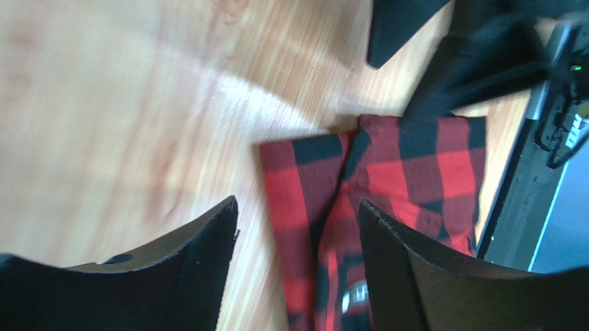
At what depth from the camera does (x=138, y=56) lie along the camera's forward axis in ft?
0.535

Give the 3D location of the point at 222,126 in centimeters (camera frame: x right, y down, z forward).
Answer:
(-4.9, -2.7, 19.2)

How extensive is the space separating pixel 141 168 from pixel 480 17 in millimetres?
183

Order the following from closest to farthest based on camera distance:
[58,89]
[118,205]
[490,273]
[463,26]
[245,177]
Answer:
[490,273] → [463,26] → [58,89] → [118,205] → [245,177]

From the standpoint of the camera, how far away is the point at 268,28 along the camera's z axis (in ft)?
0.638

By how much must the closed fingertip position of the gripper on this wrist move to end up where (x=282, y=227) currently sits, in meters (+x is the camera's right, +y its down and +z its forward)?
(-0.011, 0.022, 0.058)

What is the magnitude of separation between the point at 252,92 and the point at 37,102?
4.44 inches

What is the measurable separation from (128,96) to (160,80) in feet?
0.063

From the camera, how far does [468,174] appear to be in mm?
276

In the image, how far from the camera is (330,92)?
22.5 centimetres

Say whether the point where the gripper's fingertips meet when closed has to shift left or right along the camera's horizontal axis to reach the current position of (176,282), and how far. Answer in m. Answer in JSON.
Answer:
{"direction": "left", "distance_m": 0.031}

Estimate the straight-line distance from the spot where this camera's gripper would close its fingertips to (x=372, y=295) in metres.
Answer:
0.053

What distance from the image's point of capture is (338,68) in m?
0.226

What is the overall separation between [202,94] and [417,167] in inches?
7.04

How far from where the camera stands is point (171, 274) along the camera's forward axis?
0.073 metres

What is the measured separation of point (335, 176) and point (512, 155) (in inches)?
11.66

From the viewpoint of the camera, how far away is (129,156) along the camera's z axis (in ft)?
0.554

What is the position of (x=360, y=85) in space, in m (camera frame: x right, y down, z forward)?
(0.049, -0.066, 0.238)

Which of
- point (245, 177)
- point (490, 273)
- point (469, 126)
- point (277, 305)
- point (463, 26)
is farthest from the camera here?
point (469, 126)

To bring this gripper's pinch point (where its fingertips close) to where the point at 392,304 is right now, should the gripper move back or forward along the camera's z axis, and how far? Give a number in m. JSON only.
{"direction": "back", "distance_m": 0.055}

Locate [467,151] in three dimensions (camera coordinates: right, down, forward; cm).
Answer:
(15.5, -1.6, 27.3)

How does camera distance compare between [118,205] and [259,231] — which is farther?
[259,231]

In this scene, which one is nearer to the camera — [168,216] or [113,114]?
[113,114]

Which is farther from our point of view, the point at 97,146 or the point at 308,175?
the point at 308,175

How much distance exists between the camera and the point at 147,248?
0.085 metres

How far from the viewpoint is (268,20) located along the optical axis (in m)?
0.194

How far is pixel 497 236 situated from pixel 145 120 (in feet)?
1.378
